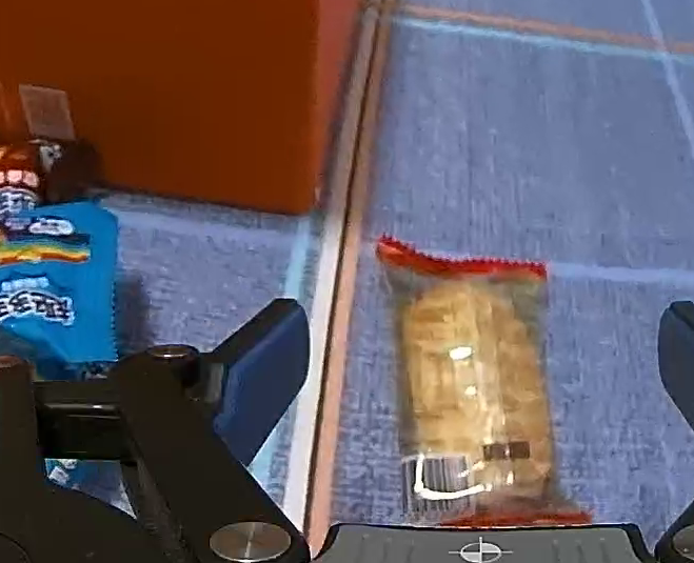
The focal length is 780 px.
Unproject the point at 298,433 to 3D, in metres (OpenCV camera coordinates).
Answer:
(-0.016, 0.046, 0.237)

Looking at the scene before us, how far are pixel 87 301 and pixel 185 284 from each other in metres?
0.063

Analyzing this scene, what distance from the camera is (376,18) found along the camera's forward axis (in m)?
0.384

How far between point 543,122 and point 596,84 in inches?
1.84

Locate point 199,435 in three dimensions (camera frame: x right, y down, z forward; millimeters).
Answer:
(-16, 17, 82)

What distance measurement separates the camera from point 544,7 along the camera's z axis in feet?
1.316

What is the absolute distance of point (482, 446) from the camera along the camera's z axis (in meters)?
0.212

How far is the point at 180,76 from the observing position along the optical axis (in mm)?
248

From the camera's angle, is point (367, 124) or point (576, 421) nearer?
point (576, 421)

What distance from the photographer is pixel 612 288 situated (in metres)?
0.277

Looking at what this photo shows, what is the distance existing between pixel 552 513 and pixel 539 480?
10 millimetres

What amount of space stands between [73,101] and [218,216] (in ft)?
0.224

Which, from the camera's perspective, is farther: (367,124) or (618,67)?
(618,67)

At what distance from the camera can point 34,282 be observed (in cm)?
20.4

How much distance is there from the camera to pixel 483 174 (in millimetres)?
314

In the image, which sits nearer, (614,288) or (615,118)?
(614,288)

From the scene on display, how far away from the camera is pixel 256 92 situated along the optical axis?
0.814 feet

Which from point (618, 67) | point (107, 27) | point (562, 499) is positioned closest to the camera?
point (562, 499)

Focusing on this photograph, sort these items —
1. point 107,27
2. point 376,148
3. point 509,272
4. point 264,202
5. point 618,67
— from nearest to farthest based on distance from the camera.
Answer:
point 107,27, point 509,272, point 264,202, point 376,148, point 618,67

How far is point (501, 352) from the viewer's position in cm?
23.0

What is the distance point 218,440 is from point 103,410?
0.057 feet

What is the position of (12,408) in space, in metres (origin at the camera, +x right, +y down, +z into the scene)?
(-0.037, 0.015, 0.082)

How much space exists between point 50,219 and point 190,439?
173 millimetres
